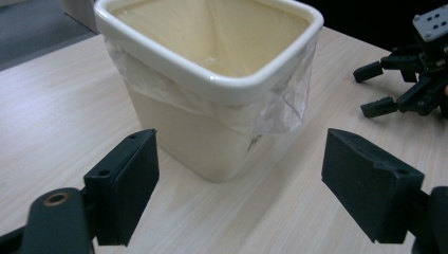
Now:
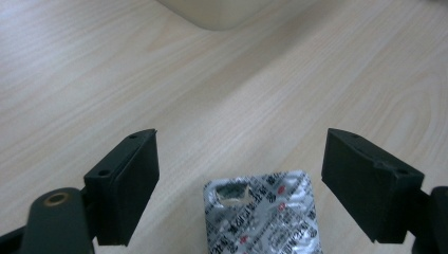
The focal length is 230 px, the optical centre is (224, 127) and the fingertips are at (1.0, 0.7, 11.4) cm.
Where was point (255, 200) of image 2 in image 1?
out of view
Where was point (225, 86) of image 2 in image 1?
[234, 243]
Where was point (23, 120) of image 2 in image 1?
out of view
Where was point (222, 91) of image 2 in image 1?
[232, 249]
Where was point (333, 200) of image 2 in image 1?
out of view
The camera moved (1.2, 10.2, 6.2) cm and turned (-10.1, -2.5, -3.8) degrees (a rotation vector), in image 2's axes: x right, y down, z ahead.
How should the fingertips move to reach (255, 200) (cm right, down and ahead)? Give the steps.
Same point in image 1: out of view, so can't triangulate
Depth by eye ≈ 11.5 cm
Right of the camera = (x - centre x) · depth / focal length = (255 - 224) · 11.5 / 230 = 1.6 cm
Down from the camera = (y - centre y) · depth / focal length = (200 - 127) · 11.5 / 230 = 3.6 cm
From the fingertips = (right, down, depth) - fingertips = (1.6, 3.6, 11.5) - (1.0, 0.7, 11.4) = (0.6, 2.9, 0.1) cm
If I closed now, would that point be between the fingertips? no
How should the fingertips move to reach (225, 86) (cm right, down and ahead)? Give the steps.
Same point in image 1: (234, 243)
Lens distortion: small
Without the rotation = (234, 243) rotated by (10.1, 2.5, 3.8) degrees = (237, 197)
Parallax in y = 197 - 86 = 111 px
Pixels from centre = 197 - 127 = 70 px
Depth = (focal length · move down - pixels from centre · move ahead) / parallax = (230 · 10.2 - 70 · 6.2) / 111 = (2346 - 434) / 111 = 1912 / 111 = 17.2 cm
Right of the camera = (x - centre x) · depth / focal length = (225 - 224) · 17.2 / 230 = 0.1 cm
Down from the camera = (y - centre y) · depth / focal length = (86 - 127) · 17.2 / 230 = -3.1 cm
From the fingertips = (right, down, depth) - fingertips = (0.1, -3.1, 17.2) - (1.0, 0.7, 11.4) = (-0.9, -3.8, 5.8) cm
If I closed now, would that point be between the fingertips? no
